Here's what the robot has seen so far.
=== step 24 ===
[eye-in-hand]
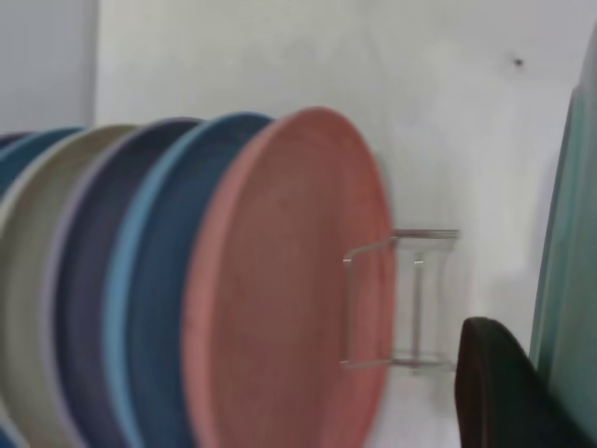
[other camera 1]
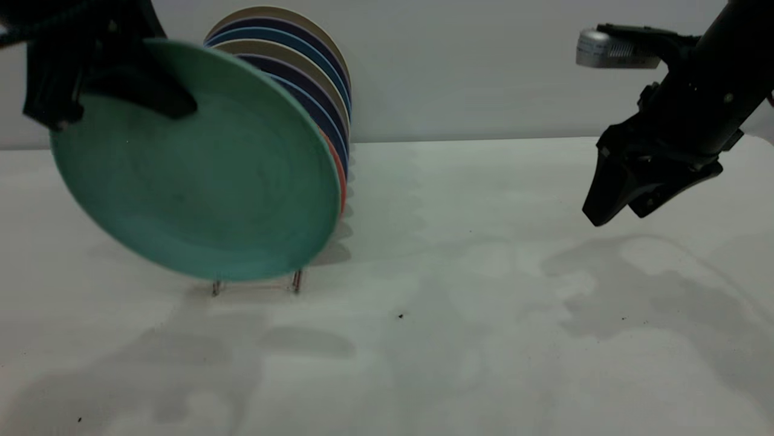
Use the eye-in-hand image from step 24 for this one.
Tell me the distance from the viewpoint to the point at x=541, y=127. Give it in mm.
Approx. 302 mm.
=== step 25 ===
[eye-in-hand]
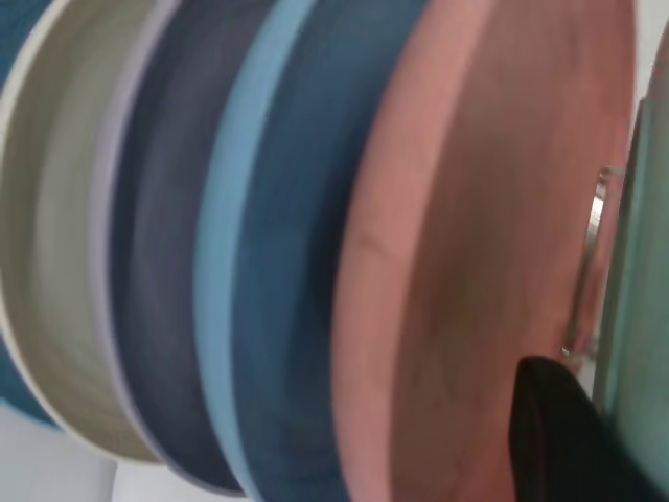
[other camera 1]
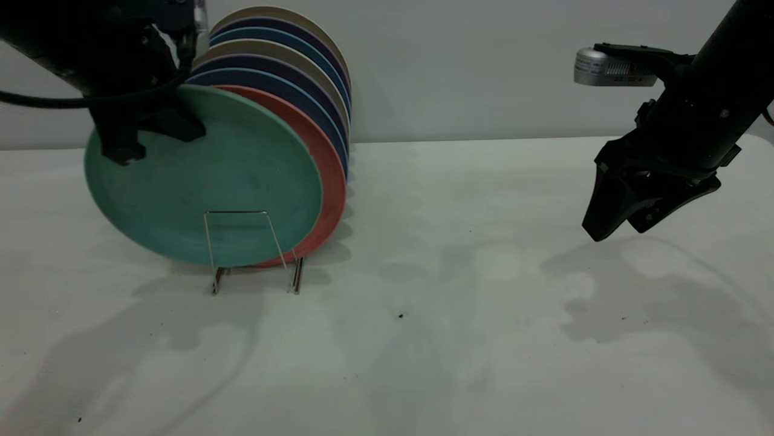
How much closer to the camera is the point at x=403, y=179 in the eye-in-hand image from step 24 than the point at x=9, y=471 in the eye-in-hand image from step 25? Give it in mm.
173 mm.
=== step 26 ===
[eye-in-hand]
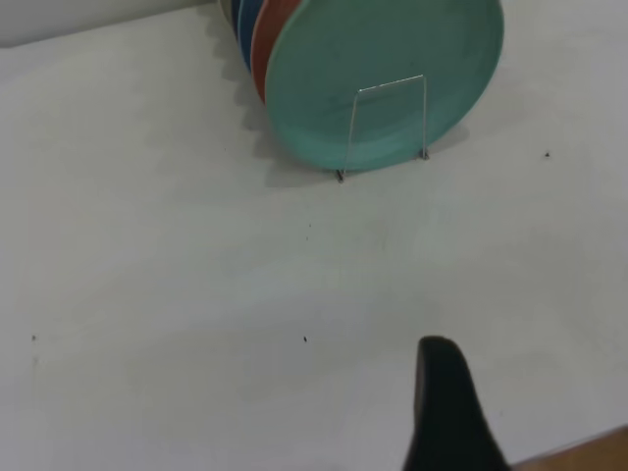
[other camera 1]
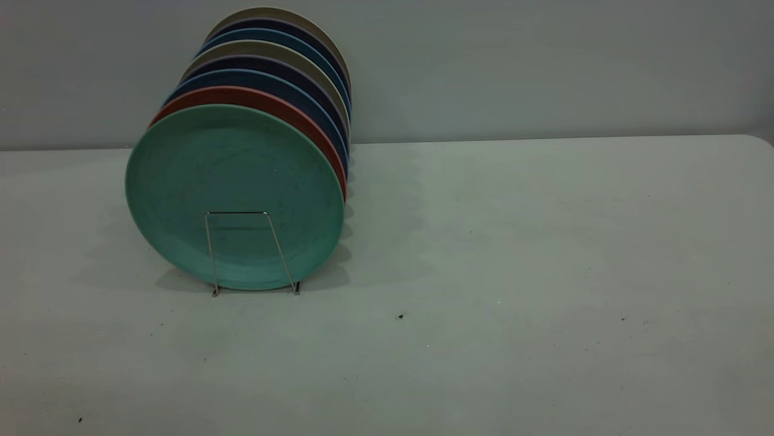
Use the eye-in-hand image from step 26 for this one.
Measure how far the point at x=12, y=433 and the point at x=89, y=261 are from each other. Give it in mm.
Approx. 131 mm.
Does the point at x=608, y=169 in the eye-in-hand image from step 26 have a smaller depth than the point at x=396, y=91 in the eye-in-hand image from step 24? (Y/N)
N.
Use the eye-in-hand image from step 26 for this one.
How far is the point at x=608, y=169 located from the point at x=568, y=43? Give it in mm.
Approx. 166 mm.
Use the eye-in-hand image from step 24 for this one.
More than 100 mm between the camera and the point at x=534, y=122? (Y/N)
Y.
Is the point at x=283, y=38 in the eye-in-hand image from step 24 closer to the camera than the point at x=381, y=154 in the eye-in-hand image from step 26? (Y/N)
Y.
